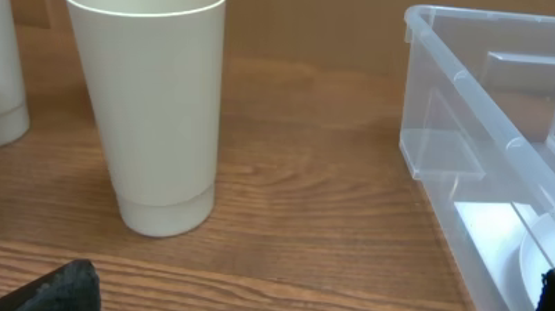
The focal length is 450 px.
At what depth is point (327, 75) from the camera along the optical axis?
0.584 m

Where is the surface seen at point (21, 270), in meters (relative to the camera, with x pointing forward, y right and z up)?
(0.309, -0.162, -0.073)

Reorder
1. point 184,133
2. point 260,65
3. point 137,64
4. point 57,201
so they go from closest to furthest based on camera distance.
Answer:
1. point 137,64
2. point 184,133
3. point 57,201
4. point 260,65

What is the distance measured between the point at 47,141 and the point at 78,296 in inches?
14.90

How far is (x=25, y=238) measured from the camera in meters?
0.332

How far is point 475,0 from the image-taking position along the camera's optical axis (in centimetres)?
52.1

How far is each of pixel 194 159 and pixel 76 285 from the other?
213 mm

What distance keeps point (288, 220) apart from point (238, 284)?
70 mm

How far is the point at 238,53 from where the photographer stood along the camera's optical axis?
0.624 m

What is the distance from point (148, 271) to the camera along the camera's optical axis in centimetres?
31.1

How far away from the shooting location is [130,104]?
0.264 meters

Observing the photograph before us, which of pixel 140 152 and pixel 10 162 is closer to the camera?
pixel 140 152

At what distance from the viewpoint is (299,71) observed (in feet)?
1.941

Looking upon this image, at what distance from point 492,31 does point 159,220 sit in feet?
1.057

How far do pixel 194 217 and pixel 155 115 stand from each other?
0.098m

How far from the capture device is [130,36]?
0.236m

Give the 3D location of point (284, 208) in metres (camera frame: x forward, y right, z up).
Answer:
(0.367, 0.007, -0.042)

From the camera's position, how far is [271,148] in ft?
1.432

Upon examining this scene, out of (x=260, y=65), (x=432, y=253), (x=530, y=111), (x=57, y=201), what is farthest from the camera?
(x=260, y=65)

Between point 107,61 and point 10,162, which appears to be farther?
point 10,162

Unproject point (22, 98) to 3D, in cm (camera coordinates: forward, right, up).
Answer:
(42.4, -22.7, 5.2)

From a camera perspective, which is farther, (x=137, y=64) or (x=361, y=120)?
(x=361, y=120)

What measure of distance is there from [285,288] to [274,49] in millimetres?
386
